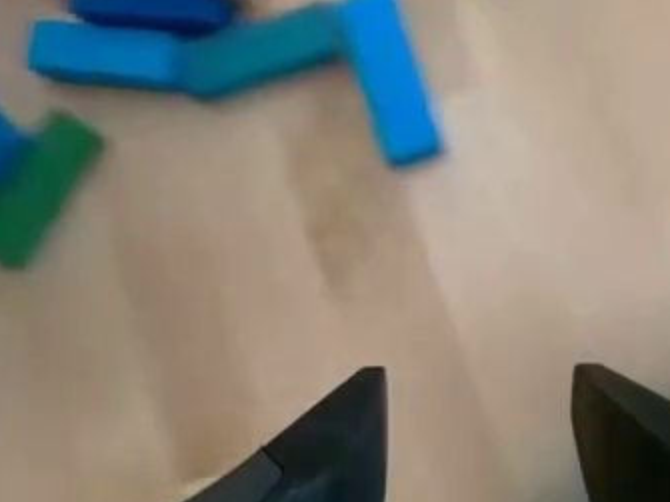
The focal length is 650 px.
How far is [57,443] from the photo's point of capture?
0.316m

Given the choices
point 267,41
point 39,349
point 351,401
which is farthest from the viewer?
point 39,349

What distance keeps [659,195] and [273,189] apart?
0.168 meters

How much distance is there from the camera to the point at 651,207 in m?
0.258

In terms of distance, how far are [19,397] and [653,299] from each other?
0.962 ft

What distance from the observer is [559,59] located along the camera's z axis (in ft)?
0.910

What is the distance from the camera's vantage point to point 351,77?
30.2 centimetres

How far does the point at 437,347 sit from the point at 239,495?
8.53 inches

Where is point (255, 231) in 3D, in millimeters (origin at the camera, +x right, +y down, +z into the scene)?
(-35, -9, 304)

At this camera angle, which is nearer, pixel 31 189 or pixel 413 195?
pixel 413 195

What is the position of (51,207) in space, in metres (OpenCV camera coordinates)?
(-0.130, -0.020, 0.320)

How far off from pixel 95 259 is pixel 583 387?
27.3 centimetres

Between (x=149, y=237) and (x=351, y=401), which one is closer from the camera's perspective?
(x=351, y=401)

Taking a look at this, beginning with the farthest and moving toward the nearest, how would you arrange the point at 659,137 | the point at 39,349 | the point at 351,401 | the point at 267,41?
the point at 39,349 > the point at 267,41 > the point at 659,137 > the point at 351,401

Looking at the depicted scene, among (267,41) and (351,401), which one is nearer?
(351,401)

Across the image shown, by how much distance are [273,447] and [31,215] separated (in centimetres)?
27.8

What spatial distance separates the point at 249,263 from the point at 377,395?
212 millimetres

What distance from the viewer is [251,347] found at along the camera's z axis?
297mm

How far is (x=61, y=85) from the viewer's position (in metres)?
0.342

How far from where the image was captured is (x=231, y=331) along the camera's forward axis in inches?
11.82

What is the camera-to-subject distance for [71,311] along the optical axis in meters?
0.323

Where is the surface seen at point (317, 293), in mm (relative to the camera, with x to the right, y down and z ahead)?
(-7, 19, 292)

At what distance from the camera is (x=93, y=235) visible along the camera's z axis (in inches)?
12.82
